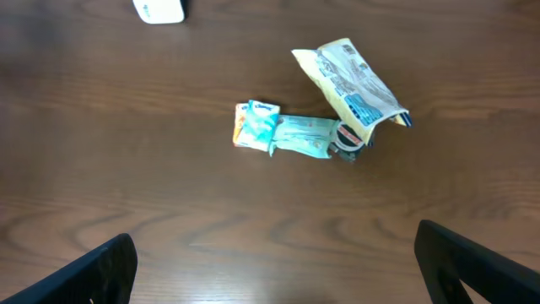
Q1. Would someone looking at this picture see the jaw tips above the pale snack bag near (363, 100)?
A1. no

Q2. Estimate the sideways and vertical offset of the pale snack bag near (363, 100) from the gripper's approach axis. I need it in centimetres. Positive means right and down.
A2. [15.1, 3.8]

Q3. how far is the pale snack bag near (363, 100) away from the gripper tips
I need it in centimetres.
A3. 39.6

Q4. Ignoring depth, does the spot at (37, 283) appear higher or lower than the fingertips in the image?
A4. lower

